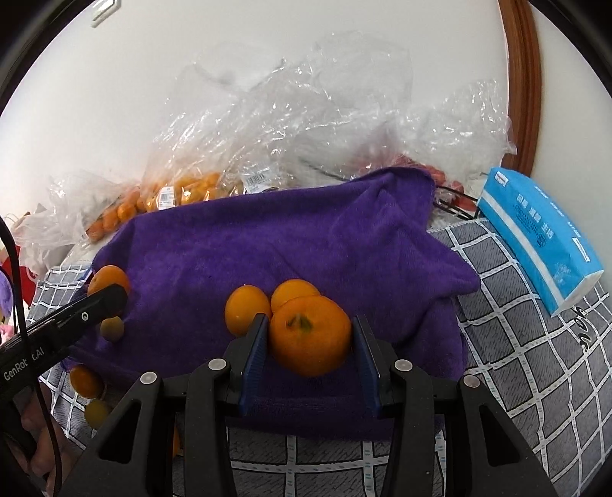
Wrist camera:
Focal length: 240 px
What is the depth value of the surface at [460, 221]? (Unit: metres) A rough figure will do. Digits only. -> 0.22
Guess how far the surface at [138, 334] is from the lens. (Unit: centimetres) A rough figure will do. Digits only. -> 16
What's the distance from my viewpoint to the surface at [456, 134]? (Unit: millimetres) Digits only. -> 255
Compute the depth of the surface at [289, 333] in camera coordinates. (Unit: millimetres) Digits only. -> 99
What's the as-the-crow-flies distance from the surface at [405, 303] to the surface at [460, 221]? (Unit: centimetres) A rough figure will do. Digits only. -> 15
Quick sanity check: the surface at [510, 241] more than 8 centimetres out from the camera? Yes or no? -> Yes
